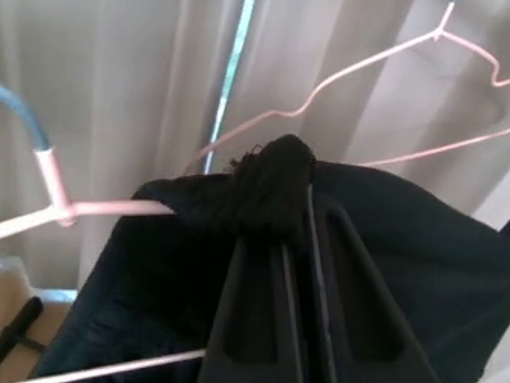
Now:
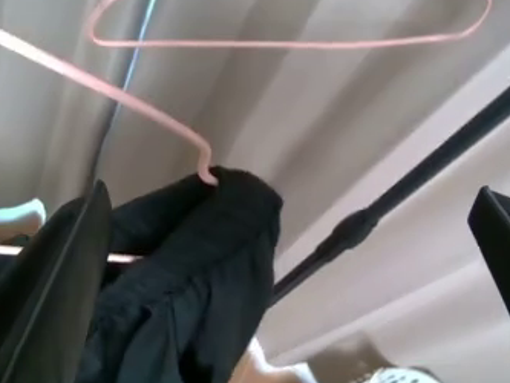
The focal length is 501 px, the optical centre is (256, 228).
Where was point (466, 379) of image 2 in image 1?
out of view
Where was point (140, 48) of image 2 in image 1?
hidden
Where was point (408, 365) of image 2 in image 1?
out of view
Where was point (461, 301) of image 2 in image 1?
out of view
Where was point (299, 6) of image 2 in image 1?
[345, 120]
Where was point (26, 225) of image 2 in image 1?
hidden
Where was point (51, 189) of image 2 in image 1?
hidden
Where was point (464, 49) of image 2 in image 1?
[506, 130]
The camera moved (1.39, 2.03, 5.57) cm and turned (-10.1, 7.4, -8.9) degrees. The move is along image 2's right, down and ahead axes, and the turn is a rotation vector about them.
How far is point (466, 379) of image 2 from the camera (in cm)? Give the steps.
Match in image 1: out of view, so can't triangulate
Estimated depth: about 102.7 cm
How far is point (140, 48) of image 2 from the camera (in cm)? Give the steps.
Match in image 1: hidden, so can't triangulate
Estimated depth: about 78.3 cm
